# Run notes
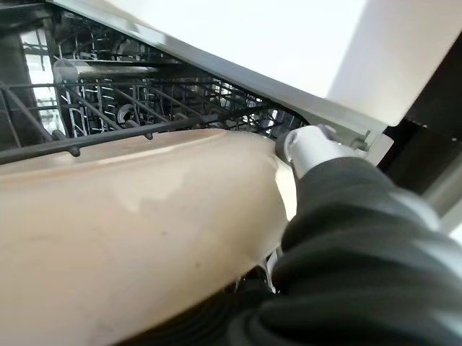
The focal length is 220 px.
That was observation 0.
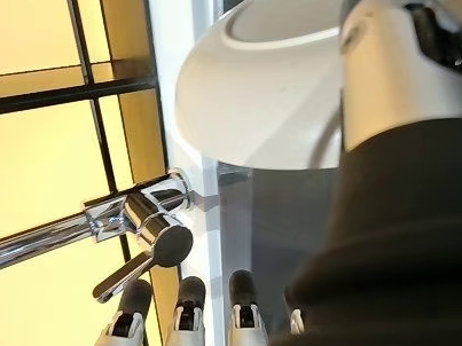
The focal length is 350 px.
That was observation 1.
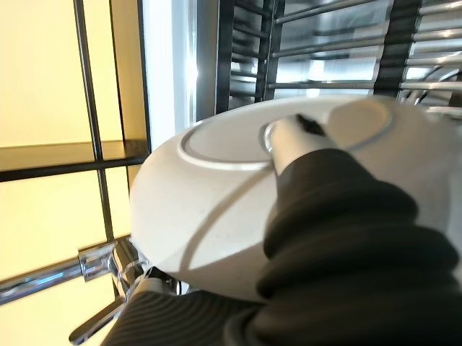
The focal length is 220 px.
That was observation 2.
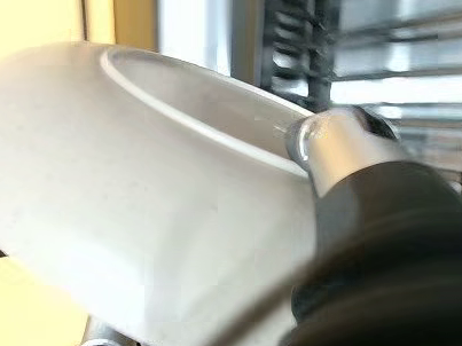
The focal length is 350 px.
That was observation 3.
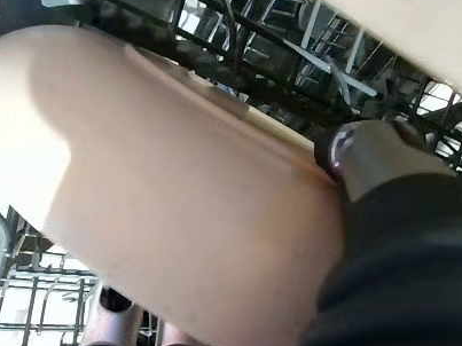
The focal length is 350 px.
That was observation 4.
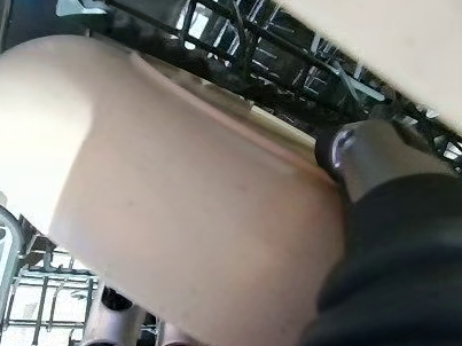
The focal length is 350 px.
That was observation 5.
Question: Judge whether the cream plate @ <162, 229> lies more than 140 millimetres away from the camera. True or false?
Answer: False

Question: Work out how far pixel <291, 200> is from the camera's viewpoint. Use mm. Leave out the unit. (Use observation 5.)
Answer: 81

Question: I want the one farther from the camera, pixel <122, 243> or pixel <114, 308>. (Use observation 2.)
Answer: pixel <122, 243>

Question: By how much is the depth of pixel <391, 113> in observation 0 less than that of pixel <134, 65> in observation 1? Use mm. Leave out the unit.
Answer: 278

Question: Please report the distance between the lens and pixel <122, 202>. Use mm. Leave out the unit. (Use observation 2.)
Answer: 348

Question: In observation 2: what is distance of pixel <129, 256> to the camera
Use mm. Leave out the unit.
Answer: 267

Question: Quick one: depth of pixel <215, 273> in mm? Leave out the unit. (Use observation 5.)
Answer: 77

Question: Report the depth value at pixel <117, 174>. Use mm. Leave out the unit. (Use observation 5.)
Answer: 80

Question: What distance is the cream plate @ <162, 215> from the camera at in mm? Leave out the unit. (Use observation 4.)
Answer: 78

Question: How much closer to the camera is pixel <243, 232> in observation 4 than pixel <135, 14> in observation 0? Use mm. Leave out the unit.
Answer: 82

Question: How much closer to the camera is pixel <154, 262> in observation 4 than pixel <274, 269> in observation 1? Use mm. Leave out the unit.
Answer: 304

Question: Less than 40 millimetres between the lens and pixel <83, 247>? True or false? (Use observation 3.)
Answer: False

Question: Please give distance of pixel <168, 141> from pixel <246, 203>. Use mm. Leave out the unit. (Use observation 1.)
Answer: 109

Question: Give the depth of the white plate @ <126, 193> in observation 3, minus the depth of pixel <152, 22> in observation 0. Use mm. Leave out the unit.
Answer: -71

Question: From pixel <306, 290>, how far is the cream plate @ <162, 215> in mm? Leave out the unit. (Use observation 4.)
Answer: 36

